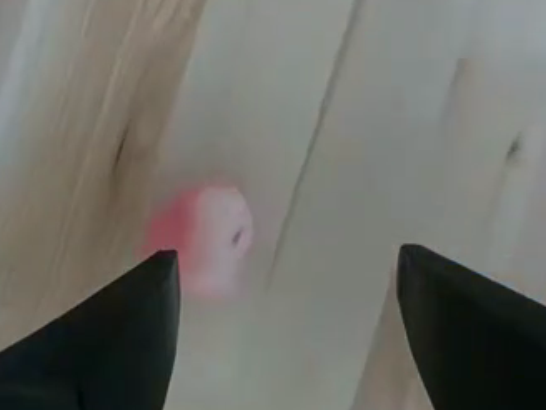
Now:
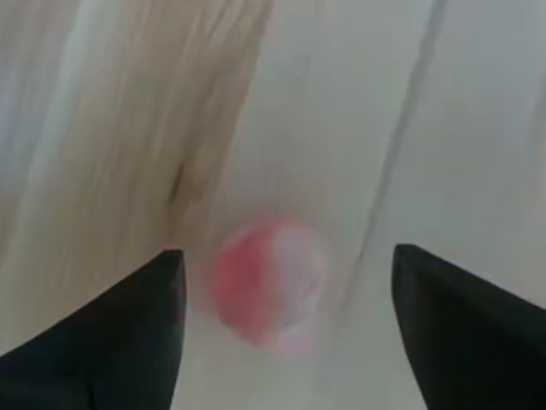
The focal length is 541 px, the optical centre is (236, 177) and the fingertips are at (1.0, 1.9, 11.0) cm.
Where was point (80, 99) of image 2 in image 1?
[32, 76]
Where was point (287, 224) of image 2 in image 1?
[219, 189]
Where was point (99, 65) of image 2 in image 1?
[50, 46]
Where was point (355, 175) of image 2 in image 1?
[283, 147]
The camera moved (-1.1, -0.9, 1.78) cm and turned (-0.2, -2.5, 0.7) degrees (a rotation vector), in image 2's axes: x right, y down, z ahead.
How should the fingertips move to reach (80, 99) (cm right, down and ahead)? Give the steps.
In image 1: (32, 76)
Lens distortion: small
Corrected for the turn = (32, 76) rotated by (0.2, 2.5, -0.7) degrees = (57, 78)
Disparity in x = 57 - 80 = -23 px
Pixels from centre = 57 - 236 = -179 px
Depth = (focal length * move right - pixels from centre * move ahead) / disparity = (541 * (-1.1) - (-179) * 1.78) / (-23) = (-595.1 - (-318.62)) / (-23) = -276.48 / (-23) = 12.0 cm
Right of the camera = (x - centre x) * depth / focal length = (80 - 236) * 12.0 / 541 = -3.5 cm
Down from the camera = (y - centre y) * depth / focal length = (99 - 177) * 12.0 / 541 = -1.7 cm
From the fingertips = (right, down, depth) - fingertips = (-3.5, -1.7, 12.0) - (1.0, 1.9, 11.0) = (-4.5, -3.6, 1.0) cm
If I closed now, would that point be between the fingertips? no
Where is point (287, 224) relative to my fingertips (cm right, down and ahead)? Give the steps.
In image 1: (219, 189)
Lens distortion: small
Corrected for the turn = (219, 189) rotated by (0.2, 2.5, -0.7) degrees = (243, 187)
Disparity in x = 243 - 287 = -44 px
Pixels from centre = 243 - 236 = 7 px
Depth = (focal length * move right - pixels from centre * move ahead) / disparity = (541 * (-1.1) - 7 * 1.78) / (-44) = (-595.1 - 12.46) / (-44) = -607.56 / (-44) = 13.8 cm
Right of the camera = (x - centre x) * depth / focal length = (287 - 236) * 13.8 / 541 = 1.3 cm
Down from the camera = (y - centre y) * depth / focal length = (224 - 177) * 13.8 / 541 = 1.2 cm
From the fingertips = (right, down, depth) - fingertips = (1.3, 1.2, 13.8) - (1.0, 1.9, 11.0) = (0.3, -0.7, 2.8) cm
If I closed now, would that point be between the fingertips? no
